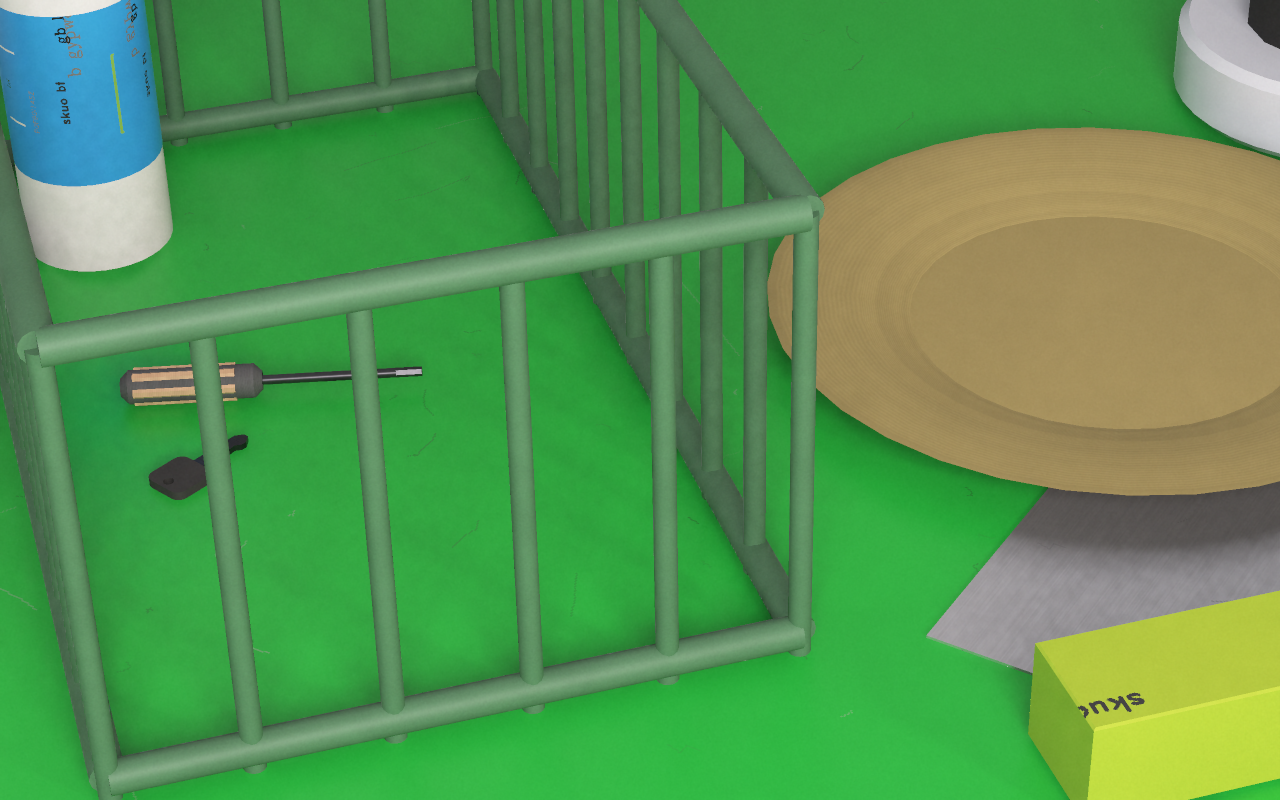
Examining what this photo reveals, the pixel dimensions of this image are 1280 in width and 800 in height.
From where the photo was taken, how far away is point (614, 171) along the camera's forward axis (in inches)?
48.33

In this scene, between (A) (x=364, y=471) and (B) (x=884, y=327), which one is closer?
(A) (x=364, y=471)

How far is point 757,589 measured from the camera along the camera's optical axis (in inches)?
38.38

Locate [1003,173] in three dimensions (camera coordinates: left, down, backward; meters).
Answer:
(-0.151, -0.094, -1.196)

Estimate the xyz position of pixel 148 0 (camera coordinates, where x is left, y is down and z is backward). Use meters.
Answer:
(0.235, -0.191, -1.371)

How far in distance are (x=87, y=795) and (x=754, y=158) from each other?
290mm

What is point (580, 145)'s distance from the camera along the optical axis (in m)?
1.247

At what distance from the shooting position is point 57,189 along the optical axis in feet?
3.764

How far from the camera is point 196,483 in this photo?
1039 millimetres

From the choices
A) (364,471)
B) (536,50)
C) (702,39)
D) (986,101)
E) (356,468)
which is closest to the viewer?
(364,471)

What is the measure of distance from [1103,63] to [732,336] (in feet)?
0.926

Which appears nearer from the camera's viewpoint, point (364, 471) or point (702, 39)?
point (364, 471)

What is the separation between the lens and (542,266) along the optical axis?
840mm

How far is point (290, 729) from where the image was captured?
0.911m

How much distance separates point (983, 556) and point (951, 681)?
0.228ft

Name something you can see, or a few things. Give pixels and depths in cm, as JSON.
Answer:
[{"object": "plate", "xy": [1058, 308], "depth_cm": 112.2}]

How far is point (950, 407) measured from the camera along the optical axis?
1057 millimetres

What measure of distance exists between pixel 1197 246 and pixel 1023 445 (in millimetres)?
171
